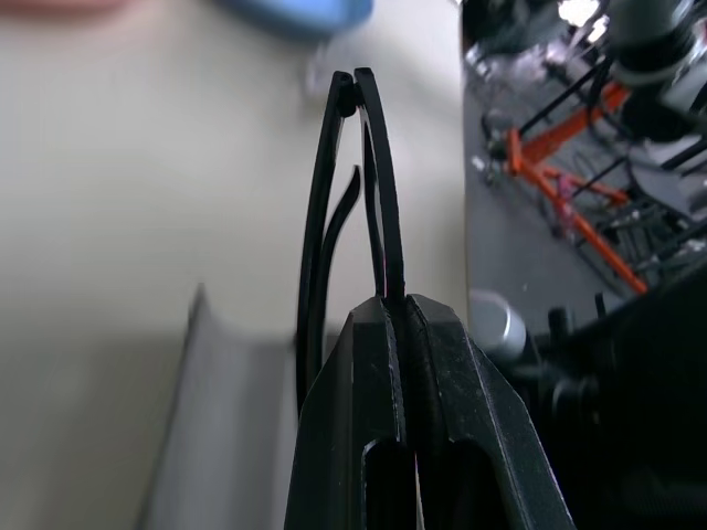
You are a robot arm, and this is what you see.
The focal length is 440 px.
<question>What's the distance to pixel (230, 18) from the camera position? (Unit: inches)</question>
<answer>12.1</answer>
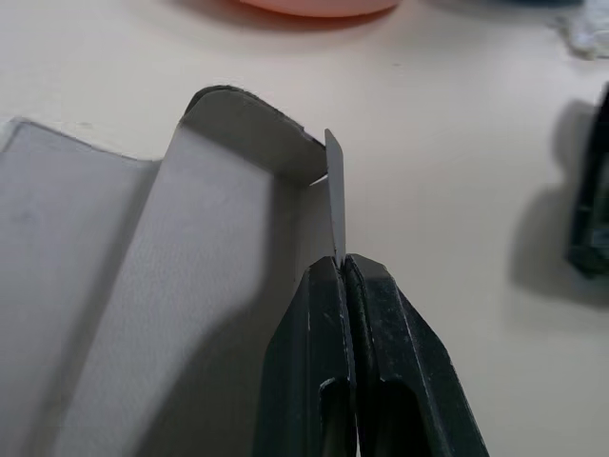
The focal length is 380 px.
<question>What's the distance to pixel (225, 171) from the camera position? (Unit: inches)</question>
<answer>4.9</answer>
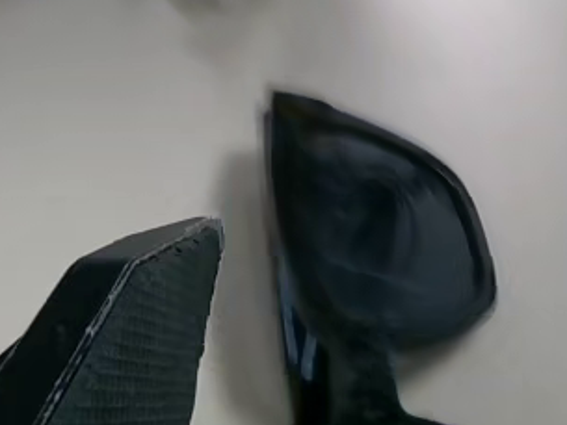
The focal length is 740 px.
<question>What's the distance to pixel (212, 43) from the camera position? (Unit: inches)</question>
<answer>7.8</answer>
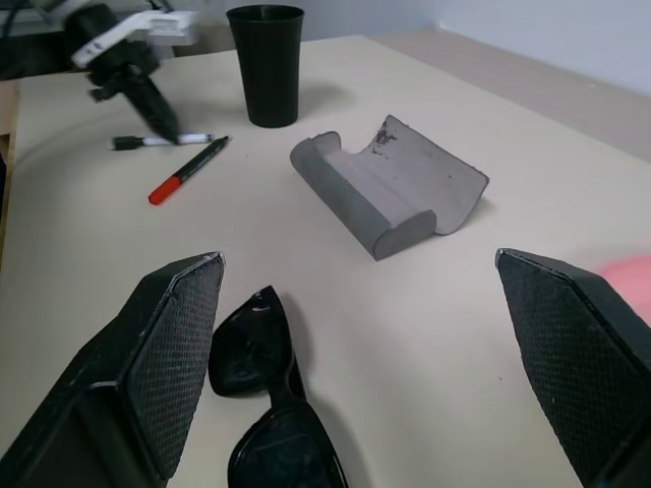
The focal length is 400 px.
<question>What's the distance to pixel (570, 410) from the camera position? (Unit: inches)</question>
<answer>2.8</answer>
